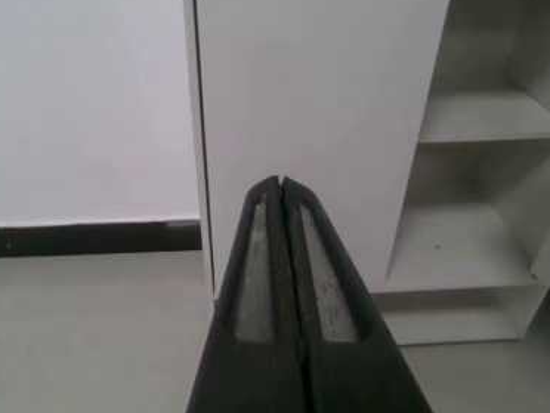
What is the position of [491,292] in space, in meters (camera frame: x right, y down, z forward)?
(0.330, 0.132, 0.757)

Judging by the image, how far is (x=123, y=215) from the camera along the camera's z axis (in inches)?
30.81

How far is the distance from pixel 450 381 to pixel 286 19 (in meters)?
0.537

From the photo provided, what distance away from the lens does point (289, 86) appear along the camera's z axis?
1.483 ft

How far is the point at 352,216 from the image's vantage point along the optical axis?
55.5 centimetres

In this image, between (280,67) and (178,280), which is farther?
(178,280)

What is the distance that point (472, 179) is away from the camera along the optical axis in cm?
81.5

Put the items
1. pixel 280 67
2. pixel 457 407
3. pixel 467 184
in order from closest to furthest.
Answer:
pixel 280 67 → pixel 457 407 → pixel 467 184

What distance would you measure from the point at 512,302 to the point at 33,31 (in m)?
0.776

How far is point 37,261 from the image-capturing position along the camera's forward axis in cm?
78.8

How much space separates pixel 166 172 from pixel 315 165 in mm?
328

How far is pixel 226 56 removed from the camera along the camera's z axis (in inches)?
16.78

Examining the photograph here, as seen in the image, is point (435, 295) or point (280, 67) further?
point (435, 295)

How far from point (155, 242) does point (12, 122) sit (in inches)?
11.36

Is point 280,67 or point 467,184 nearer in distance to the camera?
point 280,67

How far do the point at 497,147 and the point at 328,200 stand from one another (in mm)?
363

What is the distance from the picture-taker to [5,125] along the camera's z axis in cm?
67.9

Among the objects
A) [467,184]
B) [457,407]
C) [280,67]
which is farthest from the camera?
[467,184]

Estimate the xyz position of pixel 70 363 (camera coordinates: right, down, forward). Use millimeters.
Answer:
(-291, 222, 655)

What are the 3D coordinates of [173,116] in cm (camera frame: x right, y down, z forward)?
(-15.2, -13.4, 70.6)

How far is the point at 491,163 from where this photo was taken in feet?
2.538

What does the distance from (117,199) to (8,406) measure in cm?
33.5

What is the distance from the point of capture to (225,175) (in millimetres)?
496
